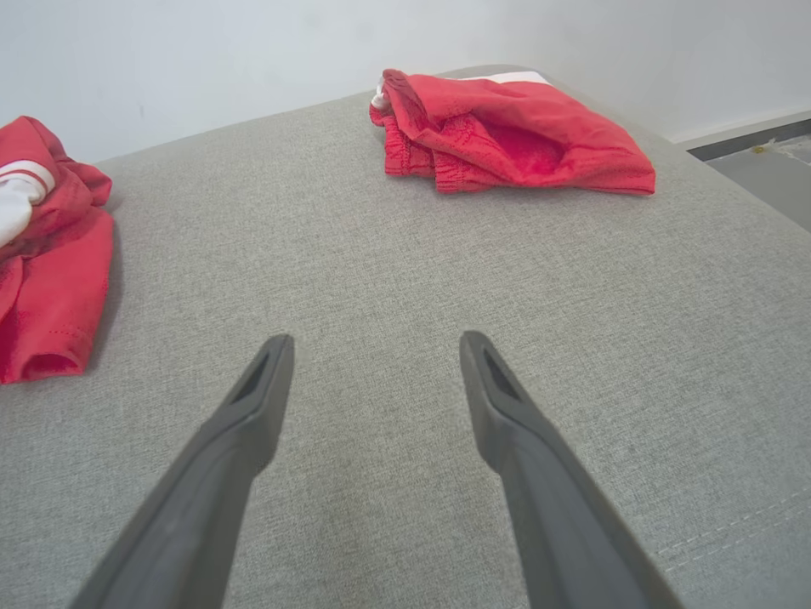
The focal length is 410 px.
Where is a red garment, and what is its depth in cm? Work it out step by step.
Location: (483, 133)
Endpoints: (386, 128), (639, 150)
Size in pixels = sqrt((639 - 386)^2 + (150 - 128)^2) = 254 px
True size ≈ 16.3 cm
Distance = focal length * true size / size in pixels = 410 * 16.3 / 254 = 26.3 cm
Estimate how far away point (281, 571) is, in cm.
15.7
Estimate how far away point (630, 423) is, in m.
0.18
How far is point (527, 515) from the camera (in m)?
0.07
